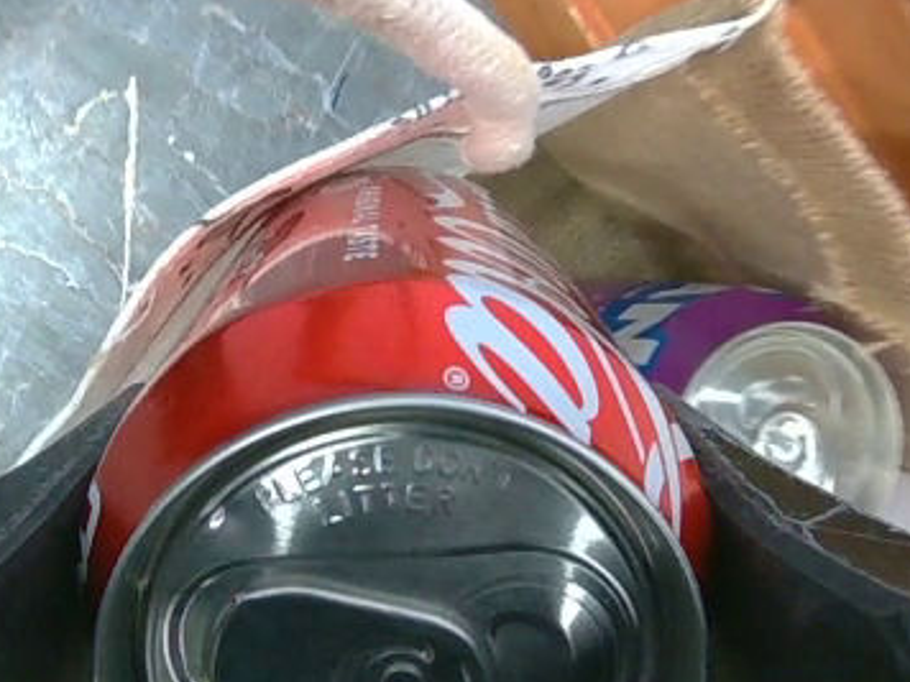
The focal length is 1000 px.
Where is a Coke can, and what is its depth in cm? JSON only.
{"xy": [400, 512], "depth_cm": 8.4}
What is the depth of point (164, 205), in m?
0.296
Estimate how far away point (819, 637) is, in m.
0.077
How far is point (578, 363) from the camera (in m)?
0.096
